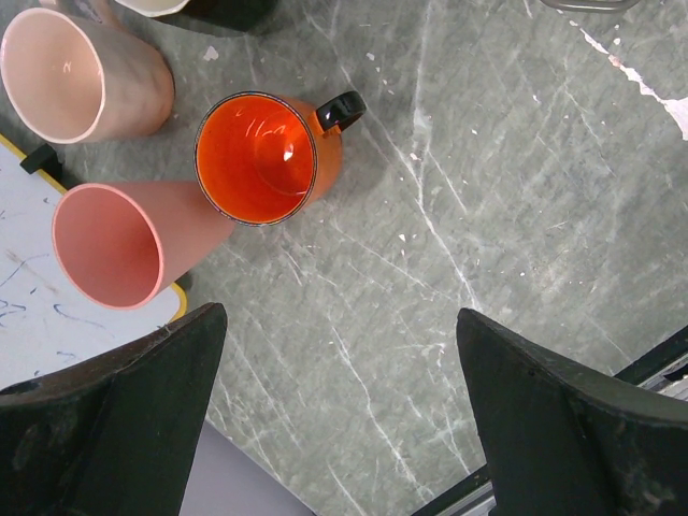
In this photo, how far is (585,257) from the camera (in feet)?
1.074

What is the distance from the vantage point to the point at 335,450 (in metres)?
0.447

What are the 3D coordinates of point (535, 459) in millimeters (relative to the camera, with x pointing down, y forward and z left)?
(45, 94, -44)

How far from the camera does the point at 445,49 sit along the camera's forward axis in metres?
0.307

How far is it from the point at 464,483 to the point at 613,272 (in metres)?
0.251

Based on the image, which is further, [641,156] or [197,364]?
[641,156]

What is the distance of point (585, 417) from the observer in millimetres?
78

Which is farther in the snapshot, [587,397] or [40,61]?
[40,61]

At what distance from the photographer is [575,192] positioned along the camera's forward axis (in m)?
0.315

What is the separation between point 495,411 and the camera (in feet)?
0.385

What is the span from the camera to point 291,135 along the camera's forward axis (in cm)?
35.0

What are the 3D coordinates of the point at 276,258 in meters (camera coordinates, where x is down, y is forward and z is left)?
(-0.002, 0.393, 0.061)

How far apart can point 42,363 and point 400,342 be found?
32.3 centimetres

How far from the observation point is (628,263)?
321 mm

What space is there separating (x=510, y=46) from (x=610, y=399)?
0.954ft

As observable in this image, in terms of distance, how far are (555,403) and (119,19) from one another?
0.433 meters

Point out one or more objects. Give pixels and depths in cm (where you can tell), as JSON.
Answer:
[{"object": "black cup", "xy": [231, 11]}, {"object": "orange mug", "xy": [258, 156], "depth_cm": 35.5}, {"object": "pink tumbler", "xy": [108, 242], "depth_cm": 32.2}, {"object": "pale pink cup", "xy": [70, 75], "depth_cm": 33.5}]

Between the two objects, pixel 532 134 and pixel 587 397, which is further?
pixel 532 134
